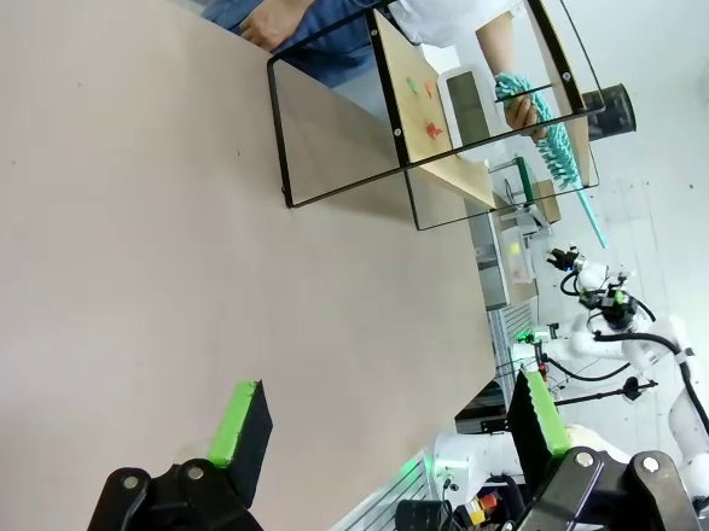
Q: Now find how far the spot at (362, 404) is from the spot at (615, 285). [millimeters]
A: 795
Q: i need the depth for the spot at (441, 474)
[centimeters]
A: 97.0
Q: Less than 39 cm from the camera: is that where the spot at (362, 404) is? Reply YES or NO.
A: NO.
